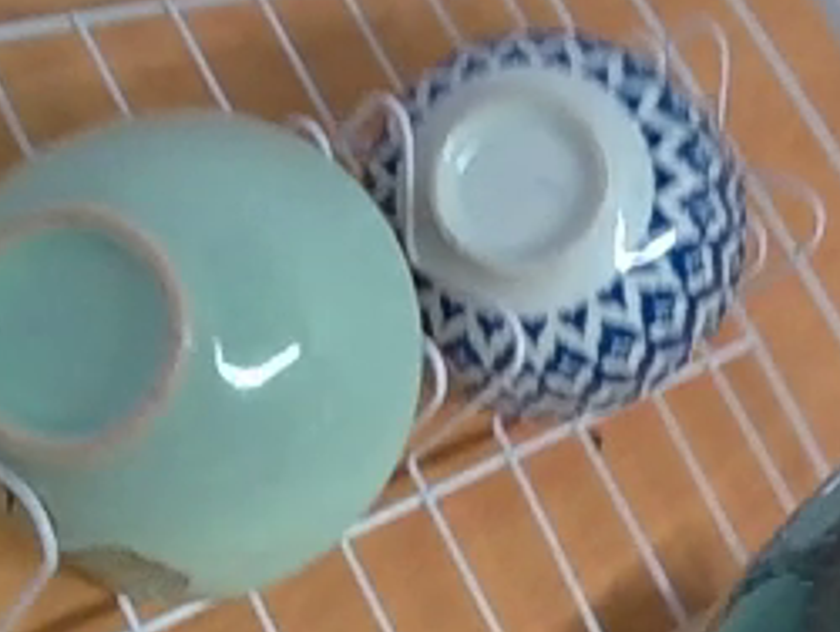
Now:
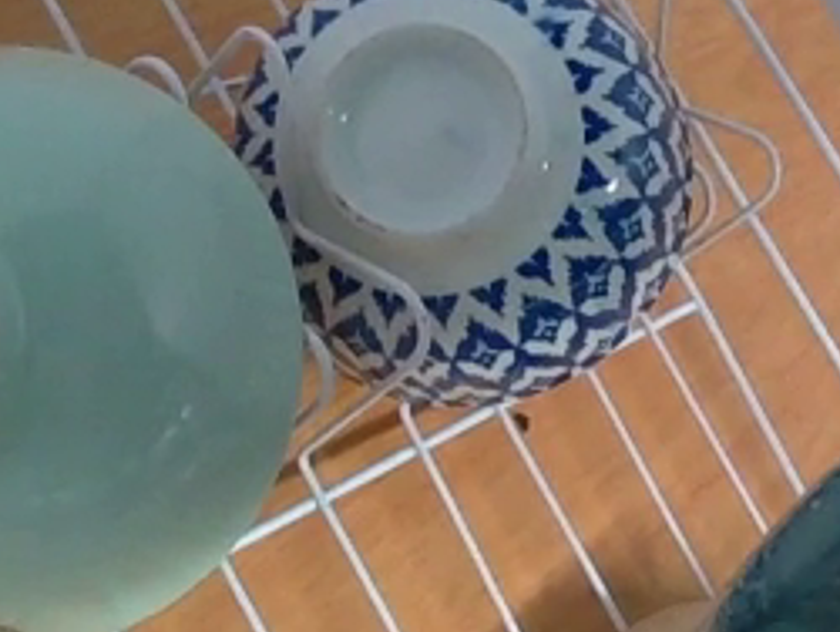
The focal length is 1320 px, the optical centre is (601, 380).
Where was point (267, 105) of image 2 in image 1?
[391, 160]
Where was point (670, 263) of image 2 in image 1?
[726, 298]
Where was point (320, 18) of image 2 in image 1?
[435, 88]
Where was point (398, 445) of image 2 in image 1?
[491, 452]
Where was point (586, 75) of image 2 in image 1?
[656, 136]
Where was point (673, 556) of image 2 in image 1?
[727, 563]
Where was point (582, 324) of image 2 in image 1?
[651, 346]
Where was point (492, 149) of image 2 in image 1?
[576, 196]
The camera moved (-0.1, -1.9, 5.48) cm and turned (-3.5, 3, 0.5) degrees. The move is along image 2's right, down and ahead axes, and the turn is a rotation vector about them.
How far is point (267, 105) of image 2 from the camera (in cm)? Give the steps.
Match in image 1: (391, 160)
Lens distortion: small
Without the rotation = (391, 160) rotated by (3.5, -3, -0.5) degrees = (314, 76)
Disparity in x = 314 − 267 = 47 px
Pixels from centre = 314 − 601 = -287 px
Depth = (focal length × move right − pixels from centre × move ahead) ÷ disparity = (1320 × (-0.1) − (-287) × 5.48) ÷ 47 = (-132 − (-1572.76)) ÷ 47 = 1440.76 ÷ 47 = 30.7 cm
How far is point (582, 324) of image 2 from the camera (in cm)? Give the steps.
Match in image 1: (651, 346)
Lens distortion: small
Without the rotation = (651, 346) rotated by (3.5, -3, -0.5) degrees = (581, 265)
Disparity in y = 265 − 324 = -59 px
Pixels from centre = 265 − 380 = -115 px
Depth = (focal length × move down − pixels from centre × move ahead) ÷ disparity = (1320 × (-1.9) − (-115) × 5.48) ÷ (-59) = (-2508 − (-630.2)) ÷ (-59) = -1877.8 ÷ (-59) = 31.8 cm
